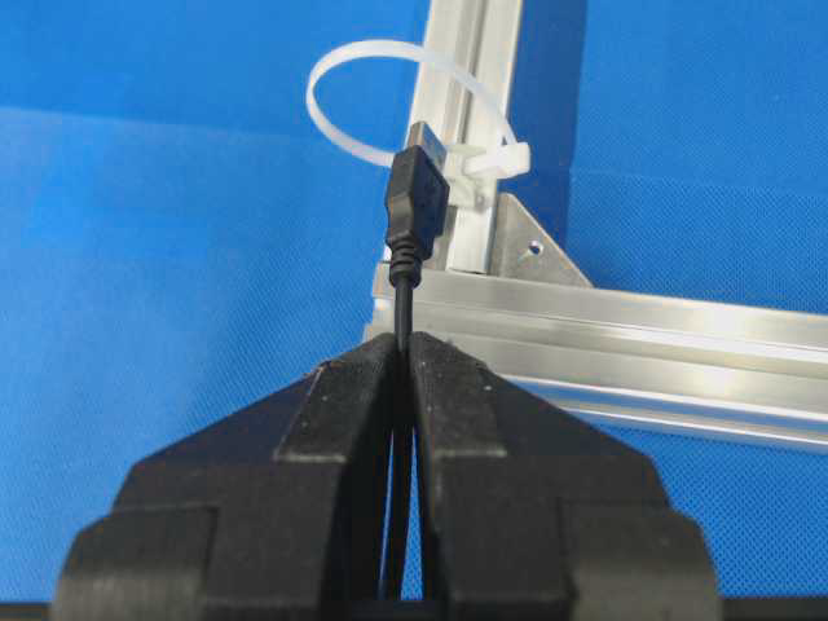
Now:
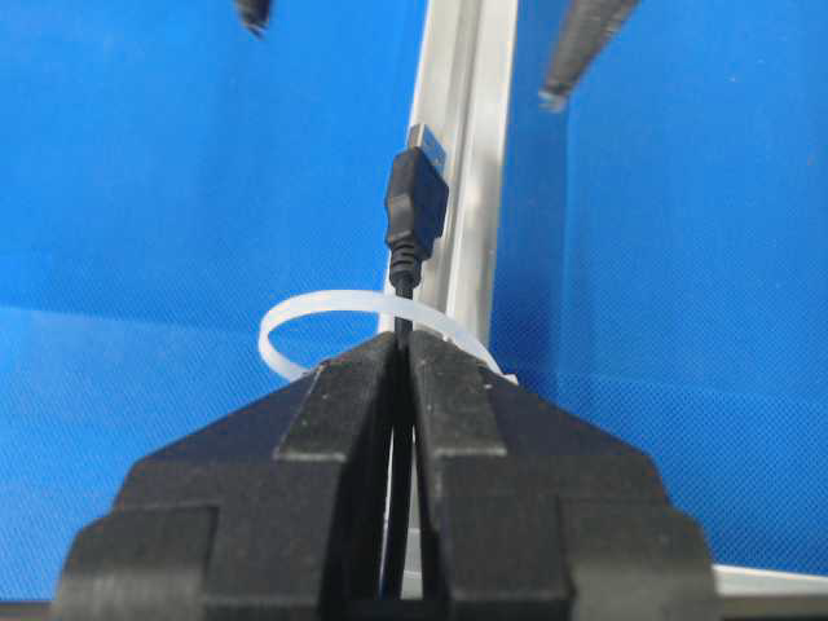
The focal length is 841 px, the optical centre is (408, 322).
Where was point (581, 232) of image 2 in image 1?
[600, 52]
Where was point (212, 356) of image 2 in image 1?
[268, 158]
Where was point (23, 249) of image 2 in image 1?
[101, 72]
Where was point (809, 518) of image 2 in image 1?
[796, 288]
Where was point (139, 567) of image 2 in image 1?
on the gripper
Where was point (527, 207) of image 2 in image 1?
[550, 32]
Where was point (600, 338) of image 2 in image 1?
[614, 141]
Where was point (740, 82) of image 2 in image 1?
out of view
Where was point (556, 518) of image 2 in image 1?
on the gripper
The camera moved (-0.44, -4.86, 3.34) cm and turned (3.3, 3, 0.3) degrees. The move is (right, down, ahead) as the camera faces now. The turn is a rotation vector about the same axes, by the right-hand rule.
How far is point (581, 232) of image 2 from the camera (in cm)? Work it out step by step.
Match in image 1: (600, 52)
Lens distortion: small
Corrected for the turn = (600, 52) rotated by (-3.3, -3, -0.3) degrees = (550, 106)
Shift in y = 106 − 232 = -126 px
Pixels from centre = 106 − 322 = -216 px
Depth = (focal length × move down − pixels from centre × move ahead) / shift = (841 × (-4.86) − (-216) × 3.34) / (-126) = (-4087.26 − (-721.44)) / (-126) = -3365.82 / (-126) = 26.7 cm
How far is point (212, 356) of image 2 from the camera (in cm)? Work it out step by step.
Match in image 1: (268, 158)
Lens distortion: small
Corrected for the turn = (268, 158) rotated by (-3.3, -3, -0.3) degrees = (223, 207)
Shift in y = 207 − 356 = -149 px
Pixels from centre = 207 − 322 = -115 px
Depth = (focal length × move down − pixels from centre × move ahead) / shift = (841 × (-4.86) − (-115) × 3.34) / (-149) = (-4087.26 − (-384.1)) / (-149) = -3703.16 / (-149) = 24.9 cm
